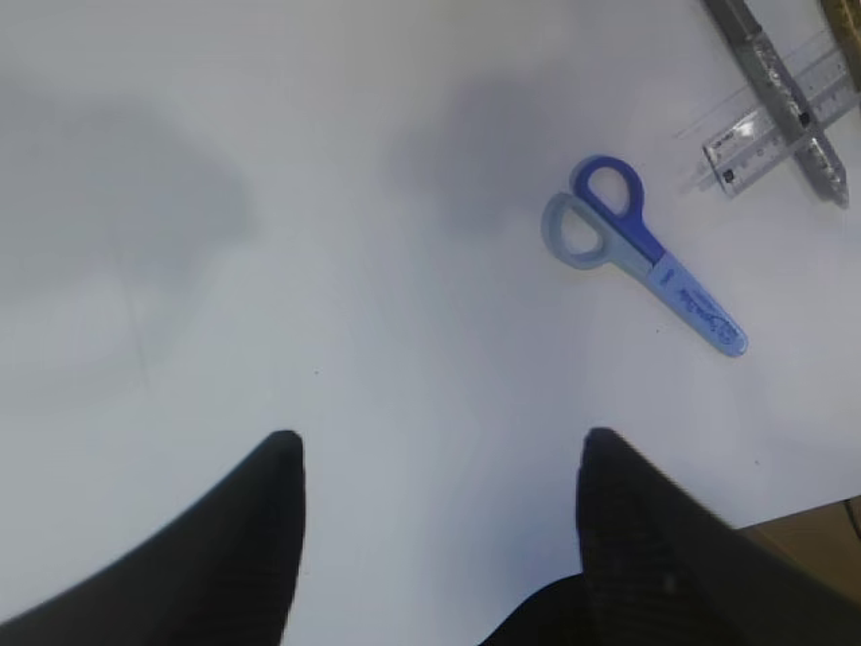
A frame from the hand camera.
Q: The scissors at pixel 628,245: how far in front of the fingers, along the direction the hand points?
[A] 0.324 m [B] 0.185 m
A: B
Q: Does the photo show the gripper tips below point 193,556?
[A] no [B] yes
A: A
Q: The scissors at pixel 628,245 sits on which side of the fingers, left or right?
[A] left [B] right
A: B
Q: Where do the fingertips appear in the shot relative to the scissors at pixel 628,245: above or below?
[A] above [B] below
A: B
